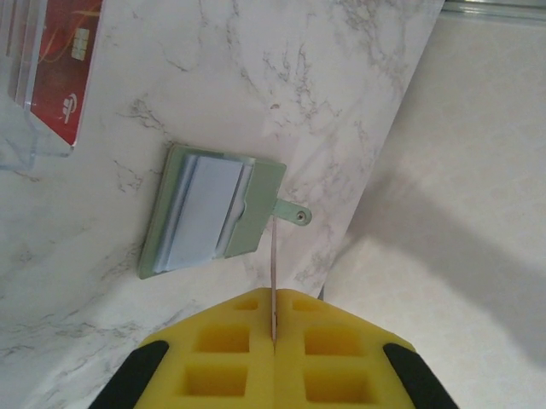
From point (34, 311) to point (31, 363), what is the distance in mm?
39

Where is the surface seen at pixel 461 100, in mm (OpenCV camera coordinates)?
(393, -211, 684)

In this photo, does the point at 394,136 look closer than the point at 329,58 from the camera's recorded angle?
No

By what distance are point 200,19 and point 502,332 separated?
0.71 m

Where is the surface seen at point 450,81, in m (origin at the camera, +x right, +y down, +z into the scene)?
(0.378, -0.257, 0.698)

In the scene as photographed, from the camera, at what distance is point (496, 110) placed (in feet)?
2.13

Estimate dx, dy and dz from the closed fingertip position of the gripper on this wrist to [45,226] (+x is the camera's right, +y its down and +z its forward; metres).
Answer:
(-0.124, -0.017, 0.085)

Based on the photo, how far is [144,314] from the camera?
275 mm

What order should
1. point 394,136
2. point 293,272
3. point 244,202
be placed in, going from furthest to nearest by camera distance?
1. point 394,136
2. point 293,272
3. point 244,202

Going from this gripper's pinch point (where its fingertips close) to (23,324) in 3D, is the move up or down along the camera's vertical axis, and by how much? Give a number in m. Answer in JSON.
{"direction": "down", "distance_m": 0.041}

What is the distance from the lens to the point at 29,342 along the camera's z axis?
199 mm

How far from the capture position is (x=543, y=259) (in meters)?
0.59

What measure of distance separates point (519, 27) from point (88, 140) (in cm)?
80.7

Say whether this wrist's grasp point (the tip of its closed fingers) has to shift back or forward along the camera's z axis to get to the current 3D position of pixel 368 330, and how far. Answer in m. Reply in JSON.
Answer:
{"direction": "back", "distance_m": 0.028}

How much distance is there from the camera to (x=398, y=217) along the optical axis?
72.2 centimetres

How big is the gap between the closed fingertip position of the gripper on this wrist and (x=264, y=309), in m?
0.02

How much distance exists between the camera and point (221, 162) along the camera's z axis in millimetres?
263

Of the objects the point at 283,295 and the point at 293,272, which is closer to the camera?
the point at 283,295

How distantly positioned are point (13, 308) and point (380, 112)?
555 mm

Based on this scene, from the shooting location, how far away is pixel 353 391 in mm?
59

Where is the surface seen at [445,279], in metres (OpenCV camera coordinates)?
(0.347, 0.154, 0.663)

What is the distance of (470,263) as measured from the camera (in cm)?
64.4

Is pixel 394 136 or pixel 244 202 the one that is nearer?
pixel 244 202

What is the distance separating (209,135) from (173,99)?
46mm

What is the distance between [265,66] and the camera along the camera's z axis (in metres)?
0.28

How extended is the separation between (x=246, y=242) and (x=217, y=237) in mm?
61

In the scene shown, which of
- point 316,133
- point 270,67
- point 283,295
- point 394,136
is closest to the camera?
point 283,295
